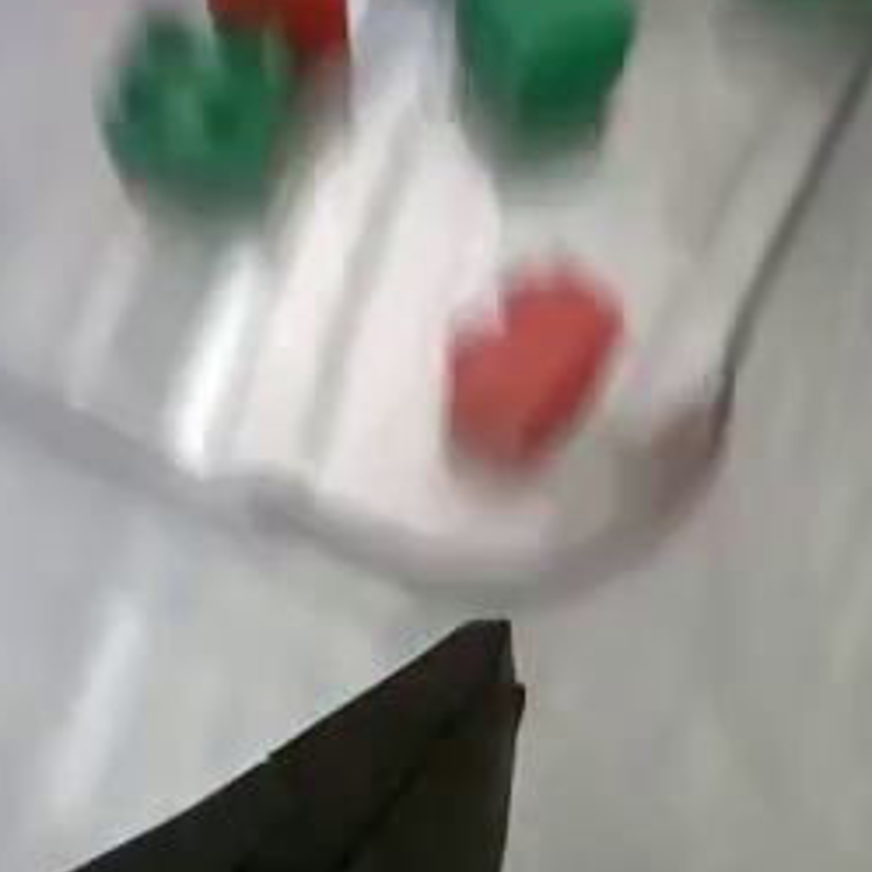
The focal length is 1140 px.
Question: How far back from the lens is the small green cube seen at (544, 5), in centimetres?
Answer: It's about 24.6 cm away.

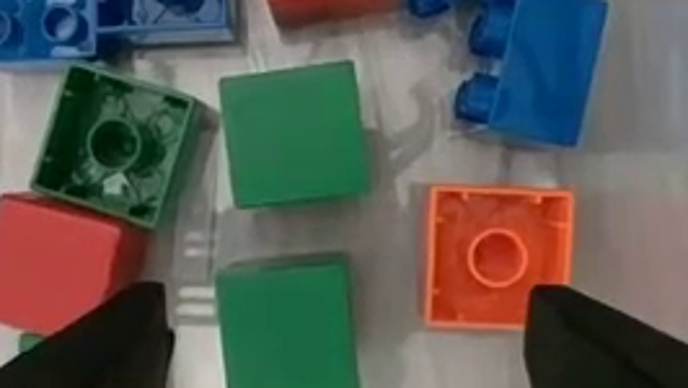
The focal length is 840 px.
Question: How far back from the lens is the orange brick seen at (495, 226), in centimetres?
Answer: It's about 19.3 cm away.

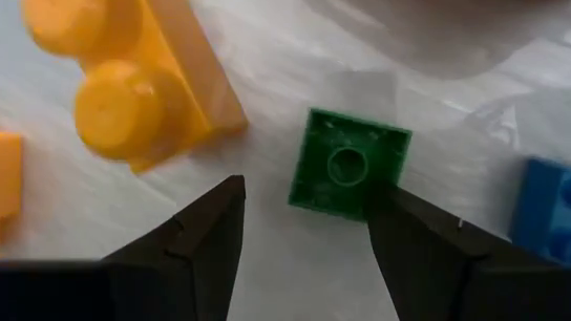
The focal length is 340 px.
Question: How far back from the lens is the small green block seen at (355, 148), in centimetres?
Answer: It's about 11.0 cm away.

